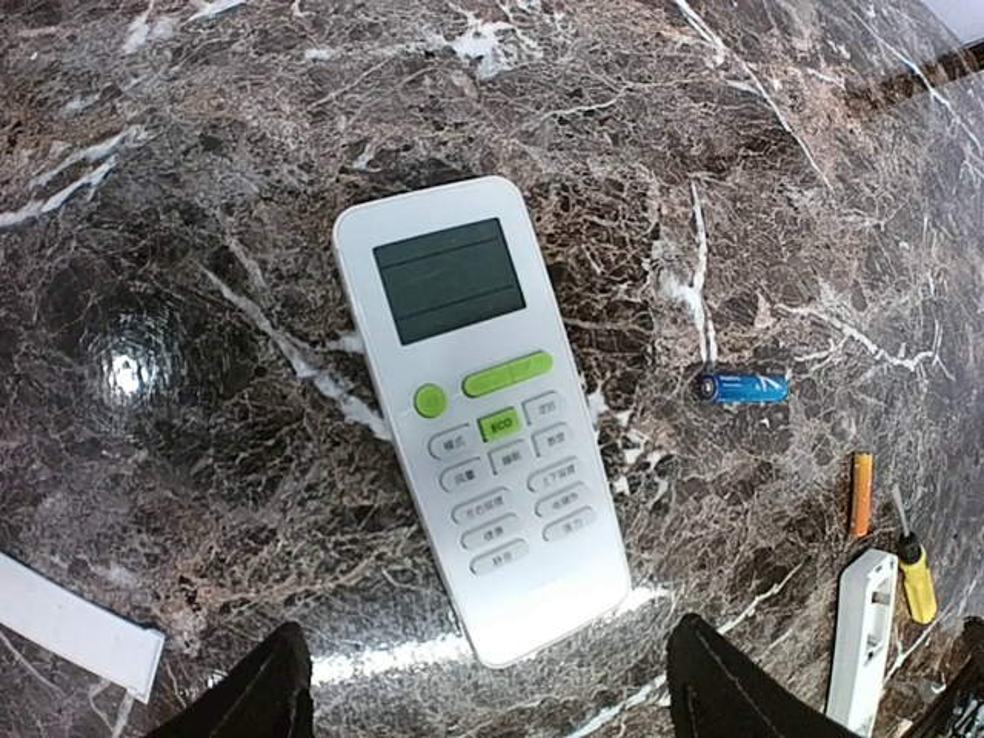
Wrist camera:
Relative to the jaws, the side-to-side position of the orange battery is 18.9 cm right.
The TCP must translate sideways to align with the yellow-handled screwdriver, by 26.9 cm right.
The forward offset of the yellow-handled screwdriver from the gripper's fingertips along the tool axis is 9.9 cm.
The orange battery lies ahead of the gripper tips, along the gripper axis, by 11.0 cm.
